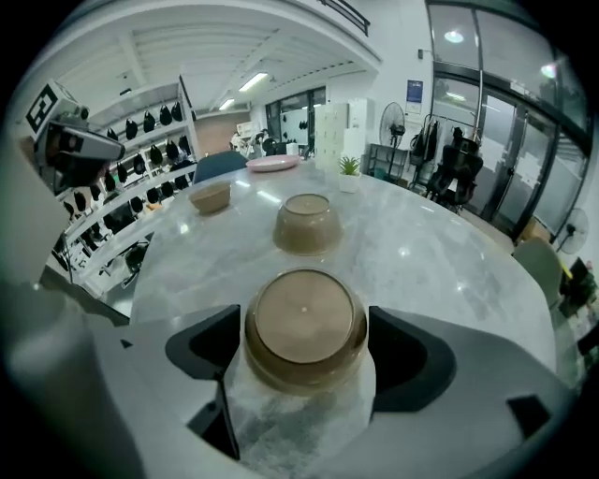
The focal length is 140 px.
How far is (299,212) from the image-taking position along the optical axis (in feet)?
0.60

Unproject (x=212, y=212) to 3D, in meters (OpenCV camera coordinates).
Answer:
(-0.210, -0.061, 0.307)

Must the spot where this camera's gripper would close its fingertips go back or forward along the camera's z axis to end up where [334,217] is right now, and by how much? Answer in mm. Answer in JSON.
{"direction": "forward", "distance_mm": 92}

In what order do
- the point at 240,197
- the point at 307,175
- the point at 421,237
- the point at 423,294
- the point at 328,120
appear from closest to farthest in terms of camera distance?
the point at 423,294 < the point at 421,237 < the point at 240,197 < the point at 307,175 < the point at 328,120

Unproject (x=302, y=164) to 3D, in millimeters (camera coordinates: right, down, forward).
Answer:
(12, -356, 635)

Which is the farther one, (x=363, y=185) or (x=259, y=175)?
(x=259, y=175)

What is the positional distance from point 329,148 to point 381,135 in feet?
3.94

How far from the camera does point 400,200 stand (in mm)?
318

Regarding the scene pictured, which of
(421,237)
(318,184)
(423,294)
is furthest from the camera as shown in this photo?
(318,184)

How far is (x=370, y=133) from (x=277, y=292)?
3.52 m

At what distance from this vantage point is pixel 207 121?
137.40 inches

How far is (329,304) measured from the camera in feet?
0.25

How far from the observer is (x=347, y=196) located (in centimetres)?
33.1

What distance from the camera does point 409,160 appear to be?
7.026 feet

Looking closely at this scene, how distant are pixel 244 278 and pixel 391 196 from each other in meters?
0.39

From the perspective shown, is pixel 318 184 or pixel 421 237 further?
pixel 318 184

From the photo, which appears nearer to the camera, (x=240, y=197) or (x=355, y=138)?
(x=240, y=197)

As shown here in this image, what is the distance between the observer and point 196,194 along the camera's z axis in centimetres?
31.5

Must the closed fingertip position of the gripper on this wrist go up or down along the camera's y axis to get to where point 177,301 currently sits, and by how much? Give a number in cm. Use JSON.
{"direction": "down", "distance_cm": 2.8}

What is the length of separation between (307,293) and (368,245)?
0.16m

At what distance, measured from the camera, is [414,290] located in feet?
0.46

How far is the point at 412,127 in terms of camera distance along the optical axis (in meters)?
1.86

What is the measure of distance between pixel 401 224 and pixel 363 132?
3.09m

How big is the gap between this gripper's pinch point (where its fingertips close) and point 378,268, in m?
0.13

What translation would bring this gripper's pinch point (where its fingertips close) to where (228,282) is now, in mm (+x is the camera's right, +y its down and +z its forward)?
(-83, 2, 57)

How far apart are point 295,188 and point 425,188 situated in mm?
3460

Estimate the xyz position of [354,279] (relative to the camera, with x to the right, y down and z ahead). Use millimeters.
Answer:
(65, 49, 160)
